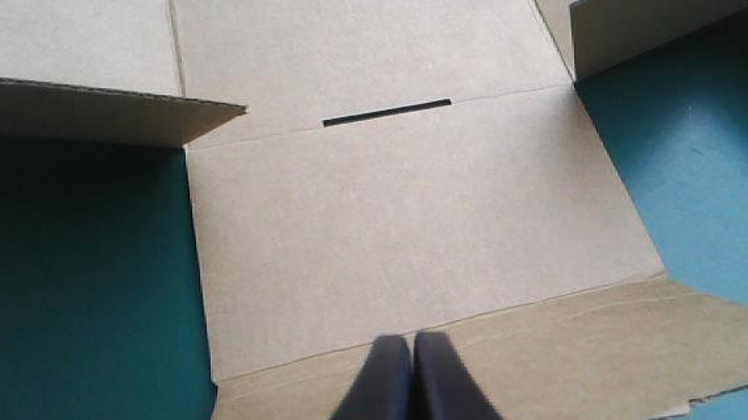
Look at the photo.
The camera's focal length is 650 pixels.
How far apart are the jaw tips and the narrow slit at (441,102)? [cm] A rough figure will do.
~20 cm
